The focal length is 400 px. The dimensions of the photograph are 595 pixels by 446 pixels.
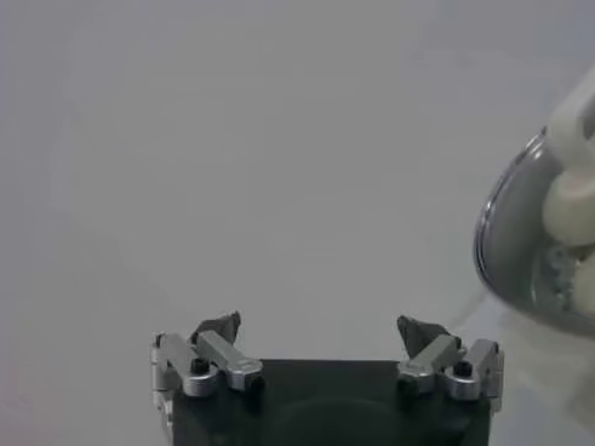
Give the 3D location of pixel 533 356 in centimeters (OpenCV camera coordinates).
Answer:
(14.4, 8.2, 23.8)

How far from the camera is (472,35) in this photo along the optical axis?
0.559 metres

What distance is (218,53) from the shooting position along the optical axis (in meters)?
0.604

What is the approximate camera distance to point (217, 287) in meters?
0.647

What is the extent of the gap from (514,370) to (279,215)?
0.435m

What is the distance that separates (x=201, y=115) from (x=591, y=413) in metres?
0.573

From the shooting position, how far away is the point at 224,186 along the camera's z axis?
2.059 feet

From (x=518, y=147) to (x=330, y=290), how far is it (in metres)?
0.362

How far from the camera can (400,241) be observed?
0.638 metres

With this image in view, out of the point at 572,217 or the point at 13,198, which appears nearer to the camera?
the point at 572,217

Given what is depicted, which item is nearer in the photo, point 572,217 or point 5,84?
point 572,217

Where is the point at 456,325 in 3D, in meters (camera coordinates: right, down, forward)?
(0.256, 0.165, 0.634)

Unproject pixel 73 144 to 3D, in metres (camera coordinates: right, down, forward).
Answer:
(-0.346, -0.120, 0.619)

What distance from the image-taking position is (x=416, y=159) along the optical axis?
623mm

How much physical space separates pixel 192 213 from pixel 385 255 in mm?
316

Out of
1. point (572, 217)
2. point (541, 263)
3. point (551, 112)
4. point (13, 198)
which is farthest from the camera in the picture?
point (13, 198)

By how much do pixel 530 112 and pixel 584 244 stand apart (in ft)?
1.064

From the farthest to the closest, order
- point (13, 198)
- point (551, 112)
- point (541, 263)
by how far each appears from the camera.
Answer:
point (13, 198) > point (551, 112) > point (541, 263)

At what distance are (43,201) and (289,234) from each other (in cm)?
39.1

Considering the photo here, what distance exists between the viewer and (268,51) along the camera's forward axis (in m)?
0.604

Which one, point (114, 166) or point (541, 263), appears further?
point (114, 166)

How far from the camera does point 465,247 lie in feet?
2.095

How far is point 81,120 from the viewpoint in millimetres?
614
